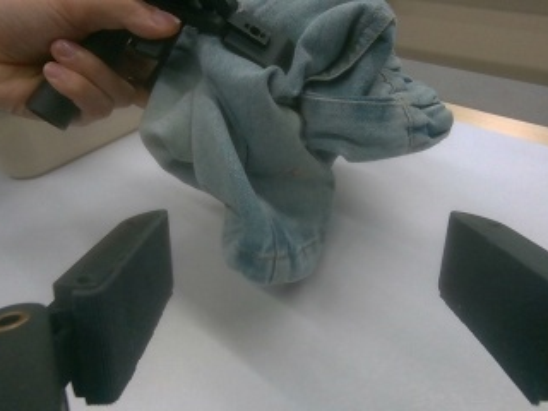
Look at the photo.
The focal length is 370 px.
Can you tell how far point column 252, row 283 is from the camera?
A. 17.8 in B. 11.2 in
B
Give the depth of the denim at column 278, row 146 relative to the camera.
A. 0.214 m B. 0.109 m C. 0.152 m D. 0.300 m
A
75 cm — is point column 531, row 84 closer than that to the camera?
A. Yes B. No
B
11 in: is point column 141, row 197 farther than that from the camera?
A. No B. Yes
B
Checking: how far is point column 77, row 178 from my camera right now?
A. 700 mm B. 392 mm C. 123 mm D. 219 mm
B
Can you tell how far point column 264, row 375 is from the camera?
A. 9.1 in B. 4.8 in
A
